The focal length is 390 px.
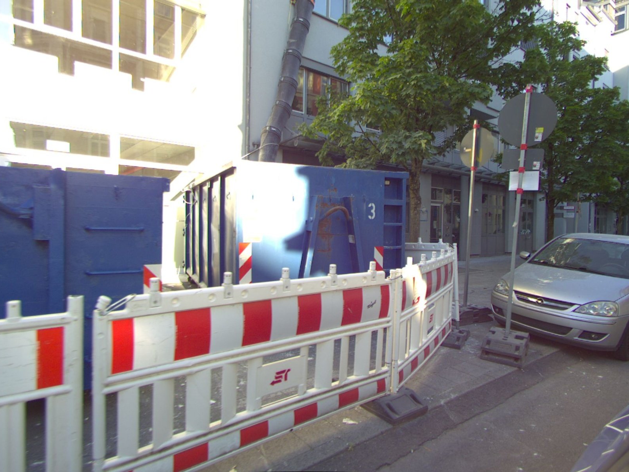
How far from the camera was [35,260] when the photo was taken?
265 centimetres

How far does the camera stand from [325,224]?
4.82 m

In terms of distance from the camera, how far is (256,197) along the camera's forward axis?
4.45 m

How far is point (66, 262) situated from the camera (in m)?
2.74

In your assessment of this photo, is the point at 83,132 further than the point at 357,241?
Yes

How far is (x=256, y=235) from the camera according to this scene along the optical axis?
447 centimetres

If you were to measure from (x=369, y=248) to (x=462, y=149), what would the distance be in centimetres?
249

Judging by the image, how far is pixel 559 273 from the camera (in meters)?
5.22

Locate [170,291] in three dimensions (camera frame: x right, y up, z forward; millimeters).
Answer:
(-2895, -1070, 7776)

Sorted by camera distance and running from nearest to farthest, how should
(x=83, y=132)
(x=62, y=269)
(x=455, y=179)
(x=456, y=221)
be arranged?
(x=62, y=269)
(x=83, y=132)
(x=455, y=179)
(x=456, y=221)

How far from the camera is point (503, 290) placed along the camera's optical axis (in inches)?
213

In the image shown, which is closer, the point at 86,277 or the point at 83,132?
the point at 86,277

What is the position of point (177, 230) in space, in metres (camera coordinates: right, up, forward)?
(-3.63, 0.14, 10.27)

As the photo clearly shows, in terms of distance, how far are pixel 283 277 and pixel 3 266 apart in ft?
8.84

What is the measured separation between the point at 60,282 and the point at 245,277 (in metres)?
2.04

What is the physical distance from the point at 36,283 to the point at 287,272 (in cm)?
256

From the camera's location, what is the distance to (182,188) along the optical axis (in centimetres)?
775

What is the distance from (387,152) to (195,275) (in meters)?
4.47

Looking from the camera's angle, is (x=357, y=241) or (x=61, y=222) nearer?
(x=61, y=222)

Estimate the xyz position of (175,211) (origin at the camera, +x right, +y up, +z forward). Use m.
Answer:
(-3.70, 0.63, 10.25)

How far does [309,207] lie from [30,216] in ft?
9.35

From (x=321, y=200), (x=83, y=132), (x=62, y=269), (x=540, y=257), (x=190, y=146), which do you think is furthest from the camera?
(x=190, y=146)

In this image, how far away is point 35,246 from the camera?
104 inches
